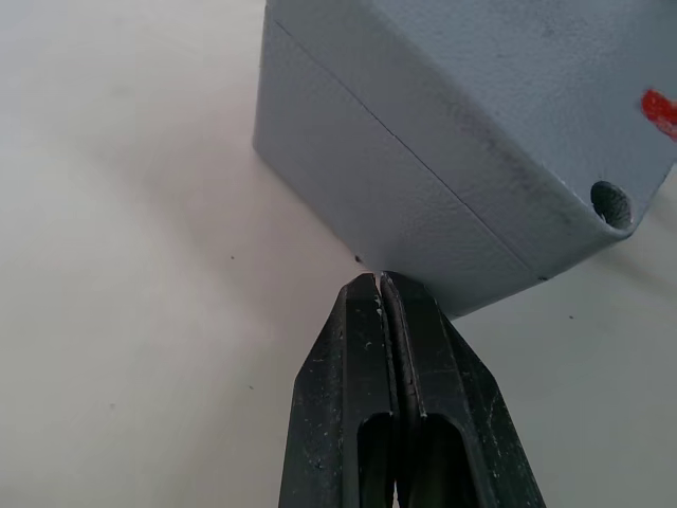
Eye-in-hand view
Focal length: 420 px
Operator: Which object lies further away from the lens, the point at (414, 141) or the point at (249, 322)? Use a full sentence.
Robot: Between the point at (414, 141) and the point at (249, 322), the more distant from the lens is the point at (249, 322).
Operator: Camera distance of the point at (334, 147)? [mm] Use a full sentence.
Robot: The distance from the camera to the point at (334, 147) is 83 mm.
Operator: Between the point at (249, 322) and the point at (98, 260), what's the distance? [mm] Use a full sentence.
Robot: The distance from the point at (249, 322) to the point at (98, 260) is 38 mm.
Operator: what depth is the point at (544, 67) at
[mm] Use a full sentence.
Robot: The point at (544, 67) sits 69 mm from the camera.
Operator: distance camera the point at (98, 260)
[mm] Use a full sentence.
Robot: The distance between the camera and the point at (98, 260) comes out to 98 mm.
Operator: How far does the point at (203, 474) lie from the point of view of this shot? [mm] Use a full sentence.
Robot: The image puts the point at (203, 474) at a depth of 86 mm.
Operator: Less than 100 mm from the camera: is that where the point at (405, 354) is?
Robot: Yes
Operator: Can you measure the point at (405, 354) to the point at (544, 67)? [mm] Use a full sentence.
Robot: The real-world distance between the point at (405, 354) and the point at (544, 67) is approximately 53 mm.
